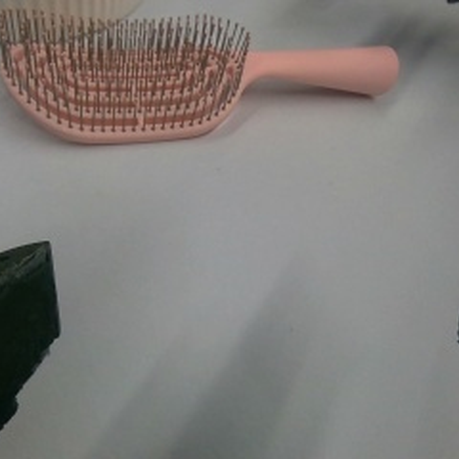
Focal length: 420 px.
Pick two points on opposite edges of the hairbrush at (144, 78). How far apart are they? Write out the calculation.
Real size ≈ 22.3 cm
Opposite edges: (2, 74), (390, 87)
Size in pixels = sqrt((390 - 2)^2 + (87 - 74)^2) = 388 px
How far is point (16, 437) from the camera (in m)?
0.124
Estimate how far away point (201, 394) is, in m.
0.142
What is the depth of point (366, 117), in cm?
26.4
